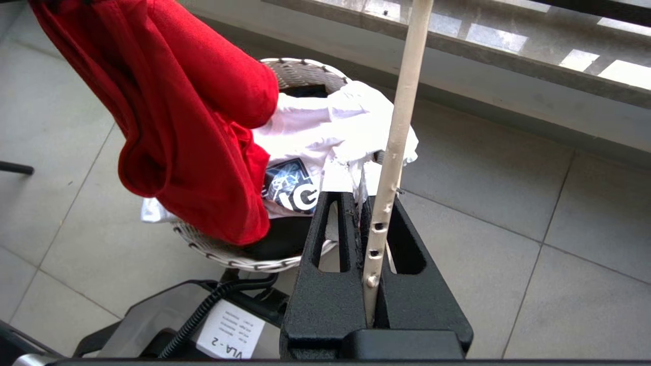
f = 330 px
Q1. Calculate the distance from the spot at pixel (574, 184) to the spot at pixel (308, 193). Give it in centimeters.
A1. 62.8 cm.

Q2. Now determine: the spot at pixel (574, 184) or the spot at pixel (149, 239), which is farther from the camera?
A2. The spot at pixel (149, 239).

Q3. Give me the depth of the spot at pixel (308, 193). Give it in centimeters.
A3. 50.7 cm.

